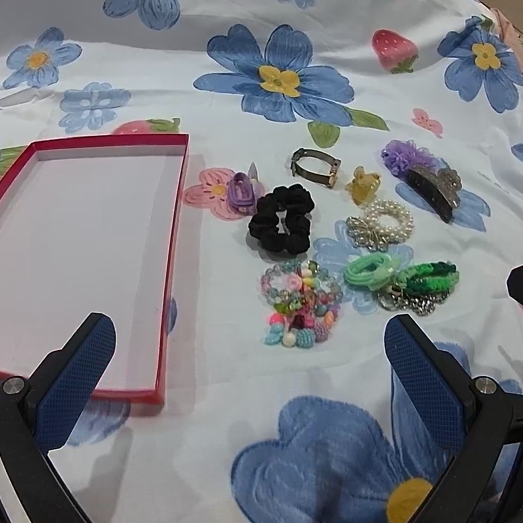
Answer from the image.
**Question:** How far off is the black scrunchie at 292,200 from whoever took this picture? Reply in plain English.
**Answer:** From the lens, the black scrunchie at 292,200 is about 30.8 centimeters away.

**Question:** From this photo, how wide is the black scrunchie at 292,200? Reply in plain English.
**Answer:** A grasp on the black scrunchie at 292,200 requires a jaw opening of about 5.1 centimeters.

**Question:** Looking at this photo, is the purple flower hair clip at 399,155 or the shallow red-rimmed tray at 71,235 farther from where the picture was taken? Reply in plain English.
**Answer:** Between the purple flower hair clip at 399,155 and the shallow red-rimmed tray at 71,235, the more distant from the lens is the purple flower hair clip.

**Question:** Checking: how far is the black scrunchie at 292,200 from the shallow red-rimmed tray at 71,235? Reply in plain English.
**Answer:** The 3D distance between the black scrunchie at 292,200 and the shallow red-rimmed tray at 71,235 comes to 21.2 centimeters.

